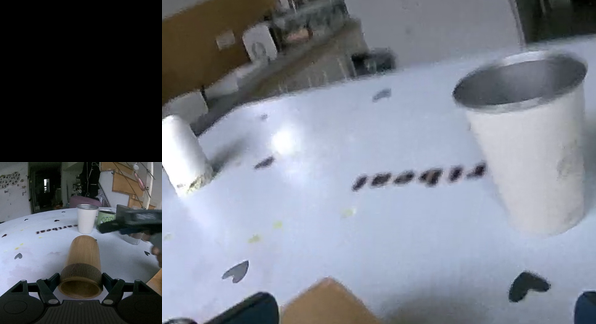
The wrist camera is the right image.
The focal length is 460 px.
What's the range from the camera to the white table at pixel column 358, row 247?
Depth: 345 mm.
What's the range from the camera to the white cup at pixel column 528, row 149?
Depth: 250 mm.
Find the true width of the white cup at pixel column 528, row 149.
Approximately 63 mm.
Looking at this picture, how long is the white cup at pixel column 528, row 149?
Probably 115 mm.
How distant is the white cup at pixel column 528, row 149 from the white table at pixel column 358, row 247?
Straight line: 159 mm.
